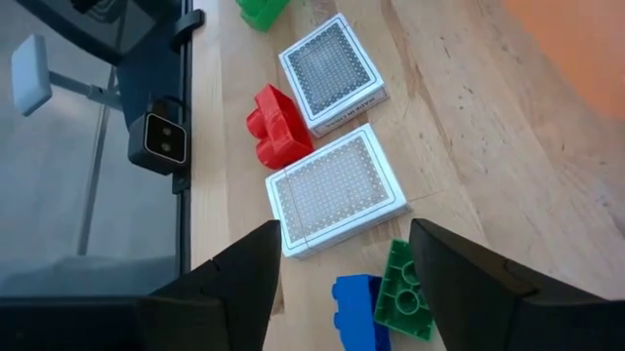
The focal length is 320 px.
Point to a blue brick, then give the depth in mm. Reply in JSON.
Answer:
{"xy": [356, 309], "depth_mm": 170}

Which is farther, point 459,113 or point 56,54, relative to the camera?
point 56,54

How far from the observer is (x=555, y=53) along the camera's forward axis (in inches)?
7.71

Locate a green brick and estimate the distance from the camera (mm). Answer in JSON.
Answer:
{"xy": [402, 293], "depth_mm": 171}

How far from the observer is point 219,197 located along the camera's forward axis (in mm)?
286

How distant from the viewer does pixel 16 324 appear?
1.37 inches

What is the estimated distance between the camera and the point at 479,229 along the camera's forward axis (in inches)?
7.22

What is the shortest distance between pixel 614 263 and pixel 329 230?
0.147 meters

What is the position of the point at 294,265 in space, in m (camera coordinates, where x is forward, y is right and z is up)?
(0.229, -0.014, -0.065)

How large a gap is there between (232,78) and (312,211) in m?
0.192

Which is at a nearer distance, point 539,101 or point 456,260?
point 456,260

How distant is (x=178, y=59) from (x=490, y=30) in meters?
0.351

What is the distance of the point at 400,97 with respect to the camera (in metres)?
0.235

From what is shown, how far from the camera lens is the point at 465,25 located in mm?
231

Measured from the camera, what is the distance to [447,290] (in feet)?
0.264

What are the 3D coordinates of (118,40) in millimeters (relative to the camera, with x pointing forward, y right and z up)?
(1043, -651, 457)

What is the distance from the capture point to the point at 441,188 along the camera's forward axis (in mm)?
201

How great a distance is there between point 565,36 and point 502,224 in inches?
5.04

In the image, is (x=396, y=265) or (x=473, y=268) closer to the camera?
(x=473, y=268)
